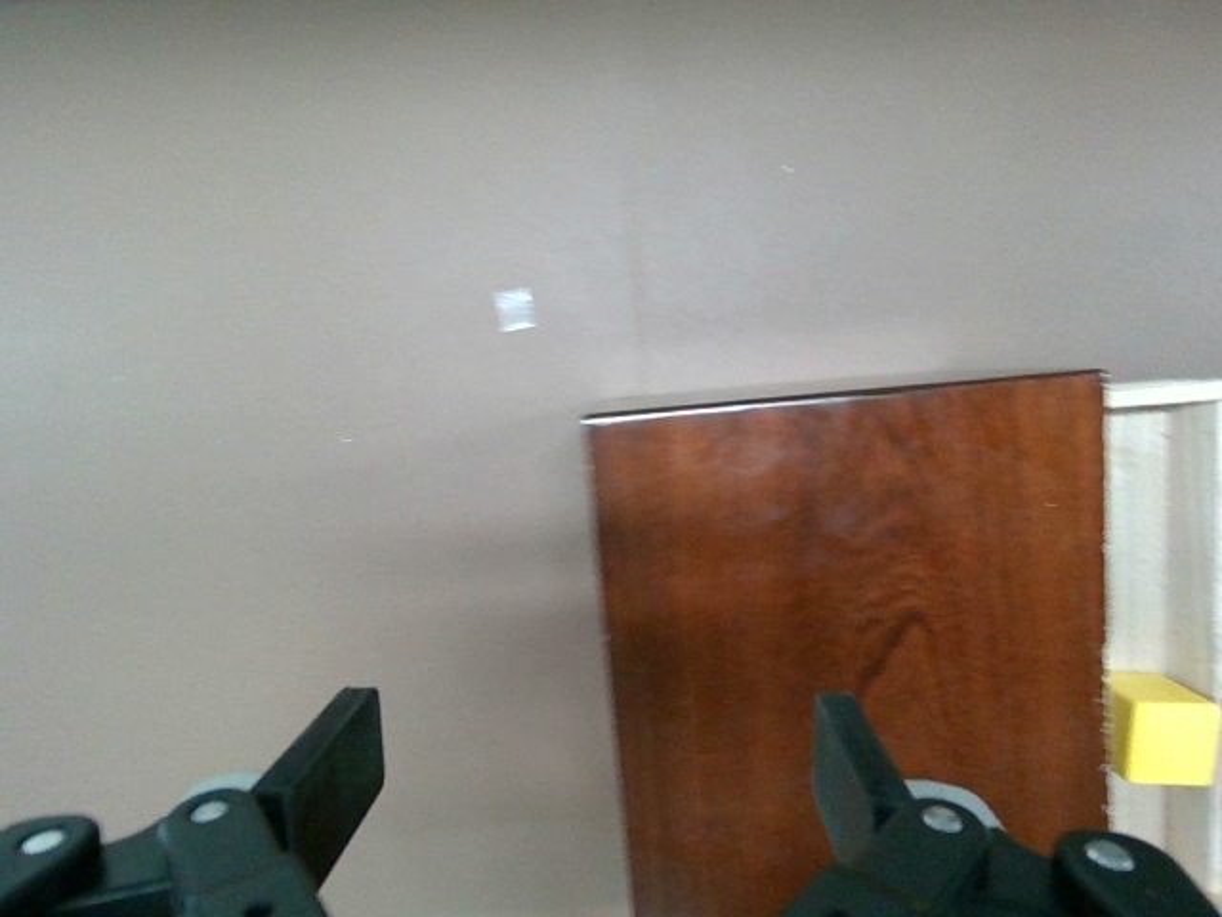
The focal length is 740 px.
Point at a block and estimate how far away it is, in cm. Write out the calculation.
Pixel: (1161, 730)
Opposite edges: (1160, 783), (1165, 676)
Size in pixels = √((1165 − 1160)² + (783 − 676)²) = 107 px
Physical size ≈ 6.4 cm
Depth = focal length × physical size ÷ size in pixels = 740 × 6.4 ÷ 107 = 44.3 cm
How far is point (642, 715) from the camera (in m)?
0.382
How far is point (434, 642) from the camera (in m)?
0.595
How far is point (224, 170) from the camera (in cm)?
55.4
